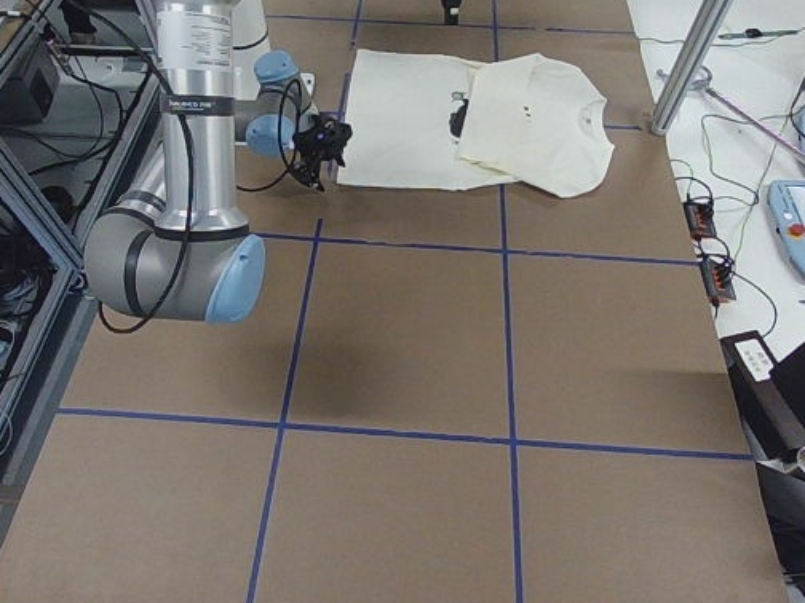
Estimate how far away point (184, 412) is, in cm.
103.6
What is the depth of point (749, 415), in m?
1.10
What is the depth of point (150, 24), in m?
1.27
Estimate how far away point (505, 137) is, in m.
1.44
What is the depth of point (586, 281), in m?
1.20
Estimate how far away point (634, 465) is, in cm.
98.7
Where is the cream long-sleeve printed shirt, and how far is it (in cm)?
(425, 120), 146.5 cm
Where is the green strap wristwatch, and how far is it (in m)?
(749, 32), 1.866 m
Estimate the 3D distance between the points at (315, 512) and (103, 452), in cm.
38.1
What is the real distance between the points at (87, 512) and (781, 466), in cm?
120.0
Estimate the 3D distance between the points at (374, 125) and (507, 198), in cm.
38.3
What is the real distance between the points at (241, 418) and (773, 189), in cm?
134.8
